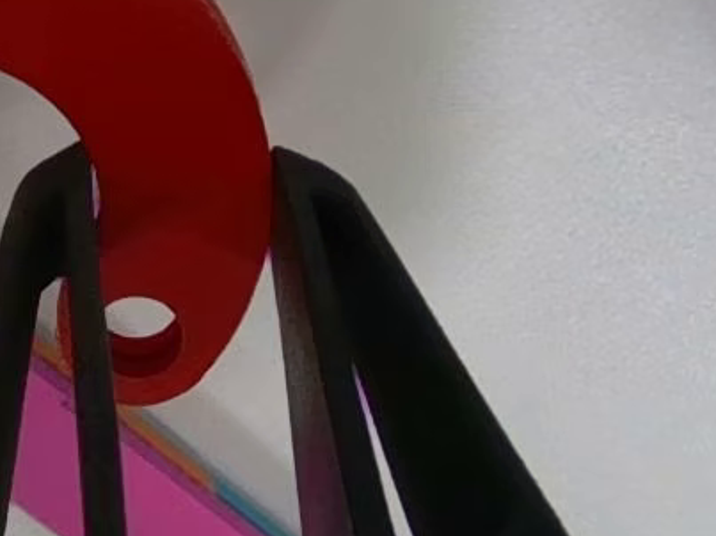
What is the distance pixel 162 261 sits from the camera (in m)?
0.123

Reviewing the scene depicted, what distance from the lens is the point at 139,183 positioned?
118 mm

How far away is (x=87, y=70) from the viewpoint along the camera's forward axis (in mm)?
111

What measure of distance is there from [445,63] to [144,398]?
0.193 ft

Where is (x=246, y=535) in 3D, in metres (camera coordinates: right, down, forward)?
(-0.017, 0.040, 0.172)

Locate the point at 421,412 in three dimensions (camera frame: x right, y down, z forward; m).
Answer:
(0.005, 0.012, 0.097)

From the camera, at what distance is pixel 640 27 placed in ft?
0.509

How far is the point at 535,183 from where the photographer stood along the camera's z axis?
0.534 feet

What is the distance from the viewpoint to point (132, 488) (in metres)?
0.165

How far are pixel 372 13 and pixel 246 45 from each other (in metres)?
0.016

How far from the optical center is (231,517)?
17.2 centimetres

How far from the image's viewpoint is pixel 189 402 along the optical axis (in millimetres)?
171

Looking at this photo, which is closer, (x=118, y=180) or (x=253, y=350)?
(x=118, y=180)

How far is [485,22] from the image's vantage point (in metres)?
0.152

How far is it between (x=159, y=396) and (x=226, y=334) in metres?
0.011

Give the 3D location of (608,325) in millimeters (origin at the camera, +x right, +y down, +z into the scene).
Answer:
(34, 8, 175)

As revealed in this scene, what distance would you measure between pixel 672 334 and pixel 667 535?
0.037 meters

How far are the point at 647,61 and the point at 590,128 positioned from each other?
1.1cm

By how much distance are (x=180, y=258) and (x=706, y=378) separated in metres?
0.091
